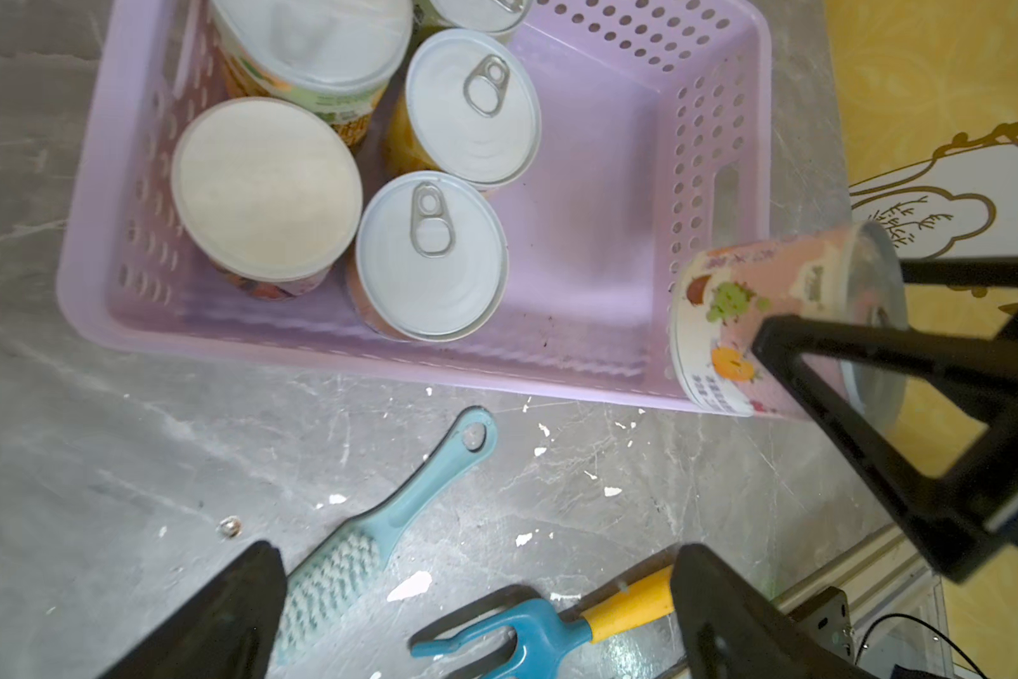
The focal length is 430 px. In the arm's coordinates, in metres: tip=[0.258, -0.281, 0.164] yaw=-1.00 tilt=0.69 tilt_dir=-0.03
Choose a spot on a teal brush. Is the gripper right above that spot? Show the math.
Teal brush: at (339, 571)
Going straight down, the gripper lands at: (351, 446)
Gap right in the image ≈ -0.007 m
Gap up in the image ≈ -0.059 m
Image right, in the arm's axes = (cos(yaw), sin(yaw)) = (cos(-1.00), sin(-1.00)) = (0.540, -0.841)
Image up, in the arm's axes = (-sin(yaw), cos(yaw)) = (0.841, 0.540)
Move = gap right × image right + gap up × image up = -0.007 × (0.540, -0.841) + (-0.059) × (0.841, 0.540) = (-0.053, -0.026) m
Target = tip + move = (0.258, -0.281) + (-0.053, -0.026) = (0.205, -0.307) m
Distance to move = √((-0.053)² + (-0.026)²) = 0.059 m
Lined up (within 0.02 m)? 0.059 ≥ 0.02, so no
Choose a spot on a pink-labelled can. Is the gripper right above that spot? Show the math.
Pink-labelled can: at (830, 275)
Going straight down, the gripper lands at: (351, 446)
Gap right in the image ≈ 0.129 m
Gap up in the image ≈ 0.069 m
Image right, in the arm's axes = (cos(yaw), sin(yaw)) = (cos(-1.00), sin(-1.00)) = (0.540, -0.841)
Image up, in the arm's axes = (-sin(yaw), cos(yaw)) = (0.841, 0.540)
Move = gap right × image right + gap up × image up = 0.129 × (0.540, -0.841) + 0.069 × (0.841, 0.540) = (0.128, -0.071) m
Target = tip + move = (0.258, -0.281) + (0.128, -0.071) = (0.386, -0.352) m
Distance to move = √(0.128² + (-0.071)²) = 0.146 m
Lined up (within 0.02 m)? 0.146 ≥ 0.02, so no
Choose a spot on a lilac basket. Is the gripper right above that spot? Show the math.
Lilac basket: at (640, 45)
Going straight down, the gripper lands at: (351, 446)
Gap right in the image ≈ 0.198 m
Gap up in the image ≈ 0.262 m
Image right, in the arm's axes = (cos(yaw), sin(yaw)) = (cos(-1.00), sin(-1.00)) = (0.540, -0.841)
Image up, in the arm's axes = (-sin(yaw), cos(yaw)) = (0.841, 0.540)
Move = gap right × image right + gap up × image up = 0.198 × (0.540, -0.841) + 0.262 × (0.841, 0.540) = (0.327, -0.025) m
Target = tip + move = (0.258, -0.281) + (0.327, -0.025) = (0.585, -0.306) m
Distance to move = √(0.327² + (-0.025)²) = 0.328 m
Lined up (within 0.02 m)? 0.328 ≥ 0.02, so no
